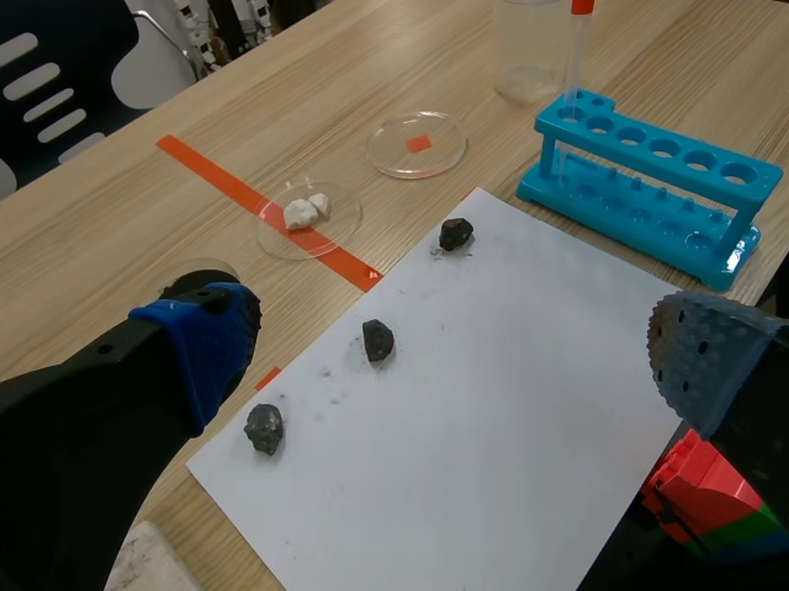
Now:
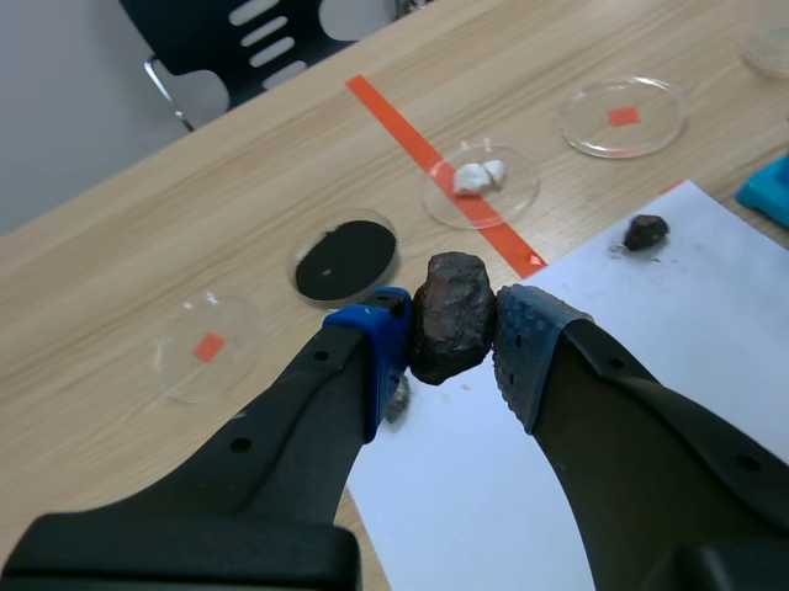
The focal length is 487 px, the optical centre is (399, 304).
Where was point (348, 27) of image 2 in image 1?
[145, 96]
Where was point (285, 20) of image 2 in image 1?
[71, 91]
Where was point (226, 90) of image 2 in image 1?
[12, 172]
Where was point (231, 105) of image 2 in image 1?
[20, 184]
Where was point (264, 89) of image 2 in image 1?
[59, 163]
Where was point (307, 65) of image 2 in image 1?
[105, 135]
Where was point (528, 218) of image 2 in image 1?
[358, 239]
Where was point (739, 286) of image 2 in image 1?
[533, 262]
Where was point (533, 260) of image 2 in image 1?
[371, 274]
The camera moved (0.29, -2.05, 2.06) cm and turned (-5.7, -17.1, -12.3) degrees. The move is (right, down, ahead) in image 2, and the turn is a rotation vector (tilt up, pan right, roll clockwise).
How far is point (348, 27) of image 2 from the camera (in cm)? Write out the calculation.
Match in image 1: (145, 96)
Lens distortion: small
With the camera's turn undone = (145, 96) rotated by (5.7, 17.1, 12.3) degrees = (352, 25)
Shift in x = 352 - 348 = 4 px, too small to triangulate
Depth ~ 113.1 cm
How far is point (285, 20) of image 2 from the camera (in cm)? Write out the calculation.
Match in image 1: (71, 91)
Lens distortion: small
With the camera's turn undone = (71, 91) rotated by (5.7, 17.1, 12.3) degrees = (290, 16)
Shift in x = 290 - 285 = 5 px, too small to triangulate
Depth ~ 102.9 cm
